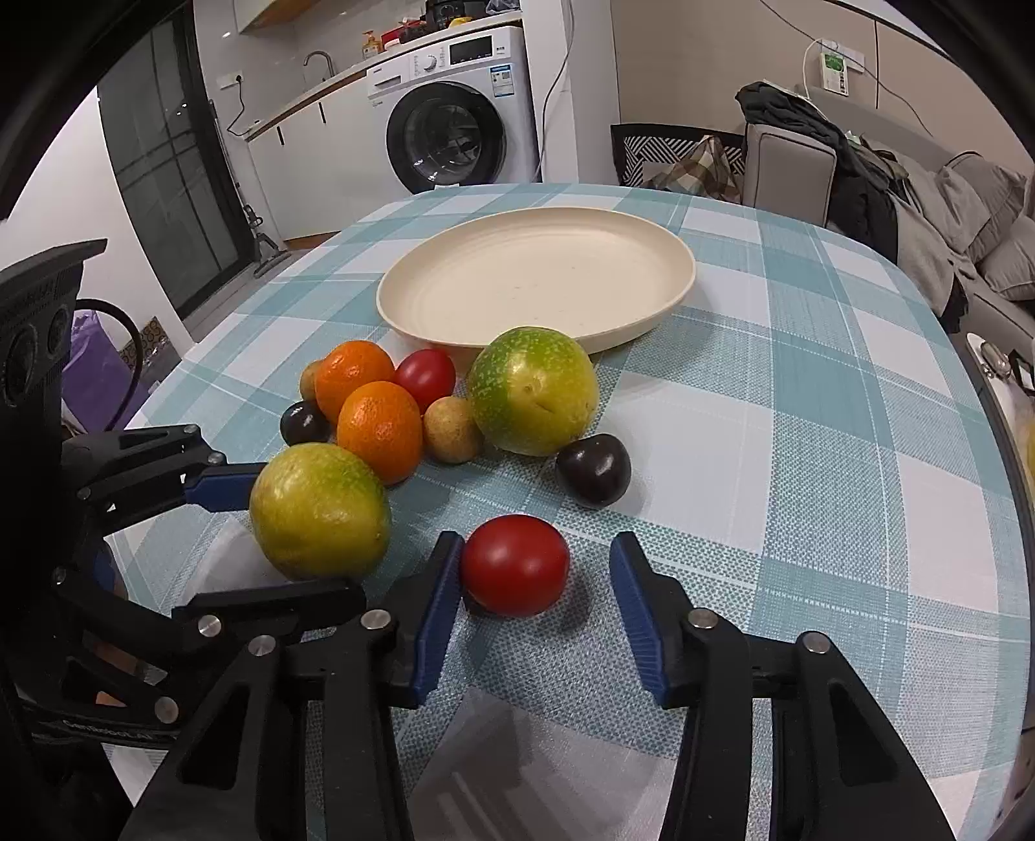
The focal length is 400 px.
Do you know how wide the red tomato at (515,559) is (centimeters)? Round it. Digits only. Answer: 3
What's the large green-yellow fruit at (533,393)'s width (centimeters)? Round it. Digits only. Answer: 4
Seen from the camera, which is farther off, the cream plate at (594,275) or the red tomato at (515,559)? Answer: cream plate
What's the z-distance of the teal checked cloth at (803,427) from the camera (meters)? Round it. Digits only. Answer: 0.15
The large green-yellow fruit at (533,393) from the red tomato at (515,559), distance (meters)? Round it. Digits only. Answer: 0.05
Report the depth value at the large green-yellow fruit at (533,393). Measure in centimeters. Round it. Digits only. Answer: 12
